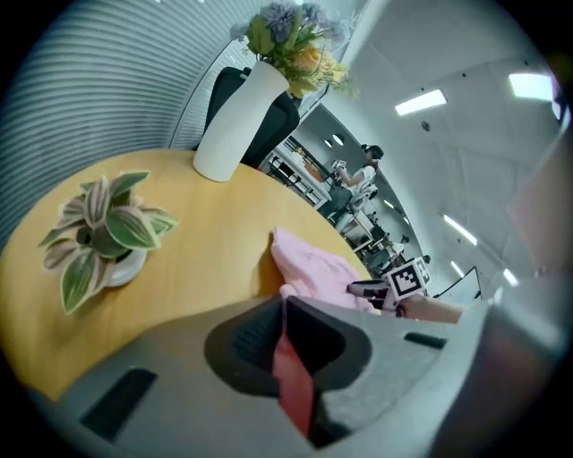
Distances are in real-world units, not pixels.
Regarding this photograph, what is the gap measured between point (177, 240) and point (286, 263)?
165 mm

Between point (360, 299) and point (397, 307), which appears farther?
point (360, 299)

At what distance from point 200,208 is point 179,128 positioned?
0.720m

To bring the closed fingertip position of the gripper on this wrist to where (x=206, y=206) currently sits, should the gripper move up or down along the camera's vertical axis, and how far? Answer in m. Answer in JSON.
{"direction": "up", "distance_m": 0.093}

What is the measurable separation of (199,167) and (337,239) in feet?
2.152

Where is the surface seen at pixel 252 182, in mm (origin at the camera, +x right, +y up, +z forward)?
(-100, 146, 411)

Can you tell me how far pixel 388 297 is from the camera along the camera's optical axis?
0.233 meters

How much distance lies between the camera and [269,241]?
279 mm

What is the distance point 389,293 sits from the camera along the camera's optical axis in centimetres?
23.3

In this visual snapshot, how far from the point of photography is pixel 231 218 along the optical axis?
24.4 cm

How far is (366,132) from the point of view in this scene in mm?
2641

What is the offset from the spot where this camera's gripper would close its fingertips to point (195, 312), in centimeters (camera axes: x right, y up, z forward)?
(-10.3, -3.7, 0.6)

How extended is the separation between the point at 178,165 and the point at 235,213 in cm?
16.2

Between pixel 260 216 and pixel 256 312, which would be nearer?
pixel 256 312

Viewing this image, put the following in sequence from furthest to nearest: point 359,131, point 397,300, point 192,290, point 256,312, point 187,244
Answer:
point 359,131 → point 397,300 → point 187,244 → point 192,290 → point 256,312

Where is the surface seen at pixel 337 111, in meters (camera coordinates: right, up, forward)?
(1.273, 2.836, 2.522)

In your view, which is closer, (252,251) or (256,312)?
(256,312)

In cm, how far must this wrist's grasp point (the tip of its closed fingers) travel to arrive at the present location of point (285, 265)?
11.2

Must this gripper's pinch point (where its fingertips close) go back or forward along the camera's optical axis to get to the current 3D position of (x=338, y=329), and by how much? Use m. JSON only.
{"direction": "back", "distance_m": 0.052}

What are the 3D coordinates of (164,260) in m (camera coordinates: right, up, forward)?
(-0.137, -0.037, 0.122)

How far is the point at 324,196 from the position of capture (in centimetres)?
147.4

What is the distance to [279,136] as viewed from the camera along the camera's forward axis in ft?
1.586

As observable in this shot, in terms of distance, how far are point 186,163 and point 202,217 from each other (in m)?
0.162

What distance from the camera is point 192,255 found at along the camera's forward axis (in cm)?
15.1

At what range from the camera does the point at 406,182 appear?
9.854ft

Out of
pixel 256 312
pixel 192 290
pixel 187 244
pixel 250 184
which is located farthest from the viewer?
pixel 250 184

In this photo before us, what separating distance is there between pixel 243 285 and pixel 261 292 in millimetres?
30
